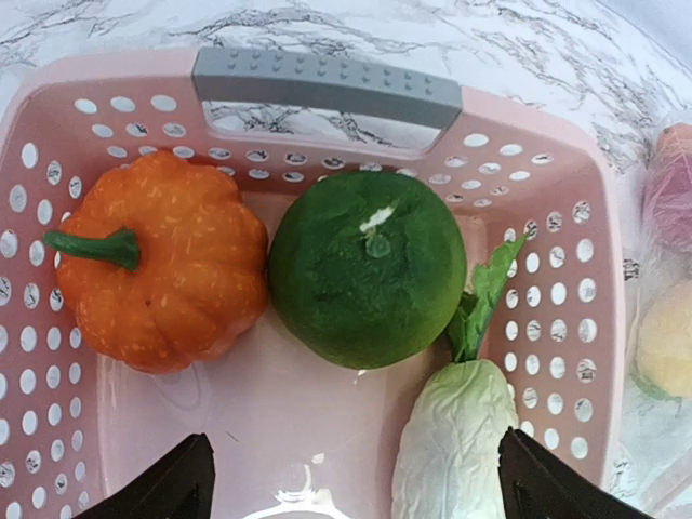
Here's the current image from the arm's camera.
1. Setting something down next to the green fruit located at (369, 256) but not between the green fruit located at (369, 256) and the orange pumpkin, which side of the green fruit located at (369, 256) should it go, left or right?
Right
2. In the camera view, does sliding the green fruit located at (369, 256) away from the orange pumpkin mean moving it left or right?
Right
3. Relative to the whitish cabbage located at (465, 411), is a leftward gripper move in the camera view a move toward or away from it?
Away from
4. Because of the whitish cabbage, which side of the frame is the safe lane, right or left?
Left
